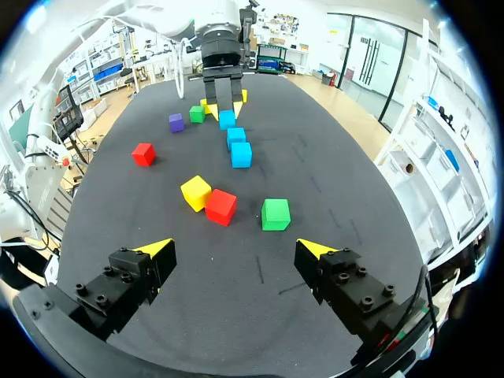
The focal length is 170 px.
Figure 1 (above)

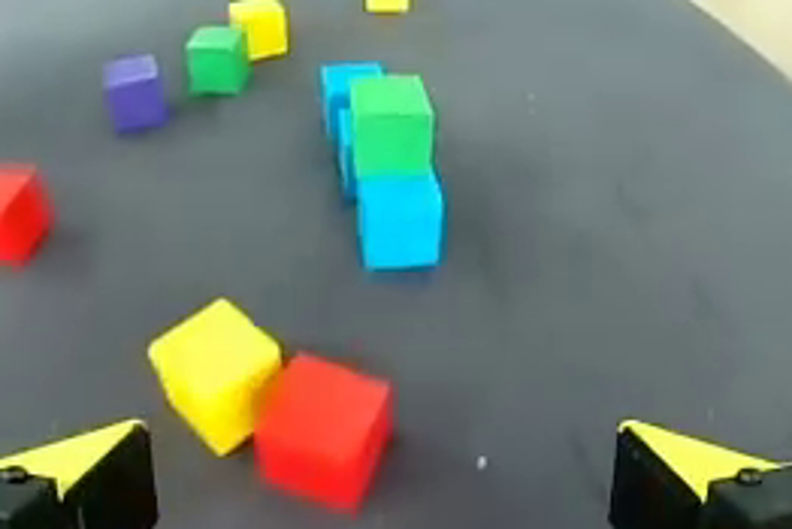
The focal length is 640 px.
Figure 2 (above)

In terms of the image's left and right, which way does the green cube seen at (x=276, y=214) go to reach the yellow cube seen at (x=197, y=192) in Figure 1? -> Left
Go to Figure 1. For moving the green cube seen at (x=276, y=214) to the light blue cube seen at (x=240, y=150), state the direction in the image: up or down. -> Up
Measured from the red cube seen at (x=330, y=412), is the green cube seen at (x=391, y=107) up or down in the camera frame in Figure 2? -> Up
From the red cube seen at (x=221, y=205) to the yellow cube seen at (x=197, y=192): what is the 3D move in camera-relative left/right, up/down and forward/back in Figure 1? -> Left by 1.2 inches; up by 0.6 inches; forward by 0.3 inches
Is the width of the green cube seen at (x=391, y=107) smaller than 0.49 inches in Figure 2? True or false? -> False
